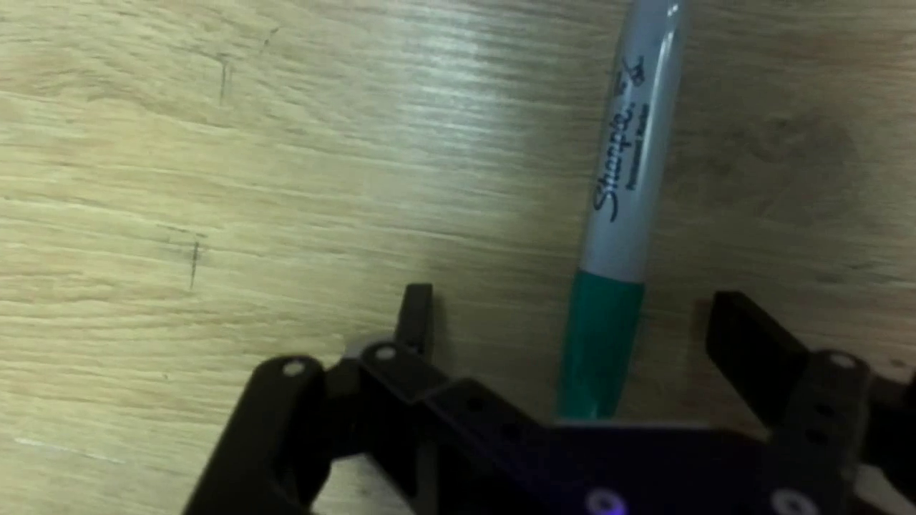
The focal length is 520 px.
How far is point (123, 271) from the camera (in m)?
0.182
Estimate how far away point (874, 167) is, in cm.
16.0
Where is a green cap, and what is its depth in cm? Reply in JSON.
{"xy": [602, 337], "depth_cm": 15.1}
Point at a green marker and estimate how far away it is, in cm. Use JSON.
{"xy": [623, 185], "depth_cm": 14.5}
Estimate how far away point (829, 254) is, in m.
0.164
